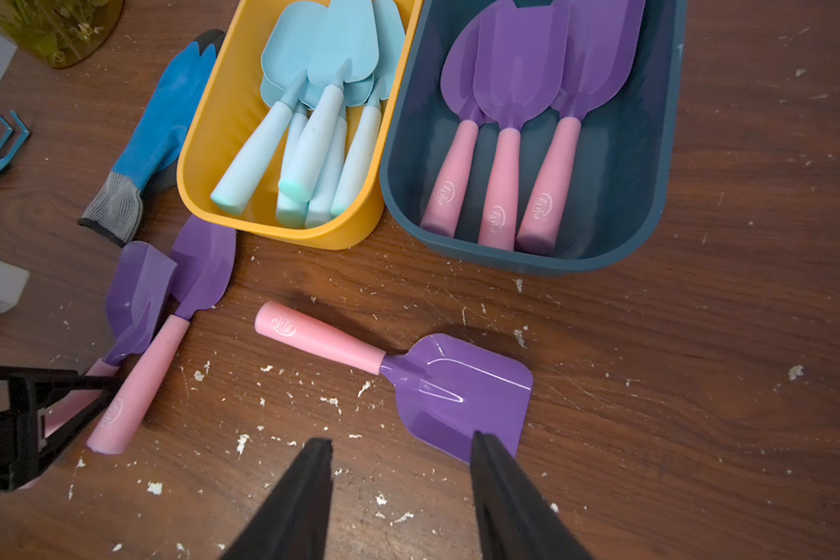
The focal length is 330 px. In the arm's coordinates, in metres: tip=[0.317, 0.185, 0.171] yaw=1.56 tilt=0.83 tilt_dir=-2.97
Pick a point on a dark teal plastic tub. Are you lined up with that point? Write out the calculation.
Dark teal plastic tub: at (641, 178)
Spot straight below the gripper: (433, 422)
Offset right in the picture ≈ 0.140 m
Offset up in the picture ≈ 0.138 m
Picture right, in the arm's axes = (cos(yaw), sin(yaw)) = (cos(1.56), sin(1.56)) = (0.011, 1.000)
Picture up, in the arm's axes = (-sin(yaw), cos(yaw)) = (-1.000, 0.011)
Move = offset right · picture right + offset up · picture up = 0.140 · (0.011, 1.000) + 0.138 · (-1.000, 0.011) = (-0.136, 0.142) m
Goal = tip + move = (0.317, 0.185) + (-0.136, 0.142) = (0.181, 0.327) m
Distance to move = √((-0.136)² + 0.142²) = 0.197 m
Lined up (within 0.02 m)? 0.197 ≥ 0.02, so no
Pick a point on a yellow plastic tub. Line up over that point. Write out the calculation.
Yellow plastic tub: at (220, 127)
Spot straight below the gripper: (433, 422)
Offset right in the picture ≈ -0.169 m
Offset up in the picture ≈ 0.219 m
Picture right, in the arm's axes = (cos(yaw), sin(yaw)) = (cos(1.56), sin(1.56)) = (0.011, 1.000)
Picture up, in the arm's axes = (-sin(yaw), cos(yaw)) = (-1.000, 0.011)
Move = offset right · picture right + offset up · picture up = -0.169 · (0.011, 1.000) + 0.219 · (-1.000, 0.011) = (-0.221, -0.167) m
Goal = tip + move = (0.317, 0.185) + (-0.221, -0.167) = (0.096, 0.018) m
Distance to move = √((-0.221)² + (-0.167)²) = 0.277 m
Lined up to begin with (within 0.02 m)? 0.277 ≥ 0.02, so no
